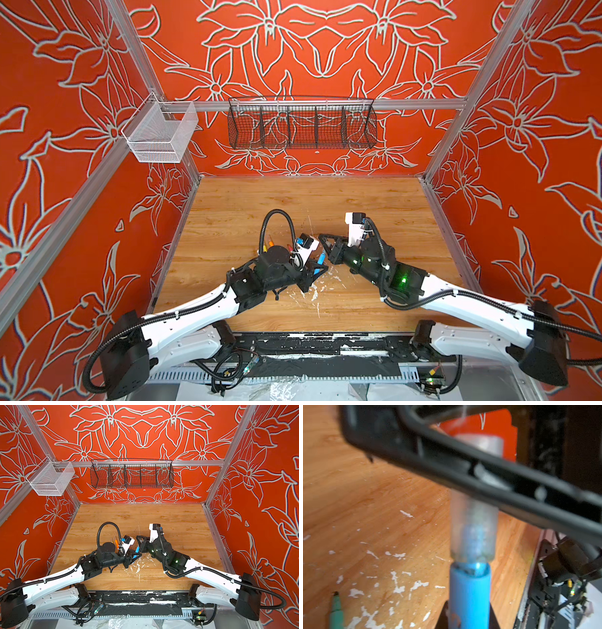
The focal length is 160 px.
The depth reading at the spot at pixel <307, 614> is 219 millimeters.
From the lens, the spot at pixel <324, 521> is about 292 millimeters away.
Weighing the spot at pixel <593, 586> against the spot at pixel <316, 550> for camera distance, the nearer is the spot at pixel <316, 550>.
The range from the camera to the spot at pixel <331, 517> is 299 millimeters.
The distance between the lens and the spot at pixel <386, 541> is 308 millimeters.
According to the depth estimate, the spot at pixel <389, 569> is 282 millimeters from the camera.
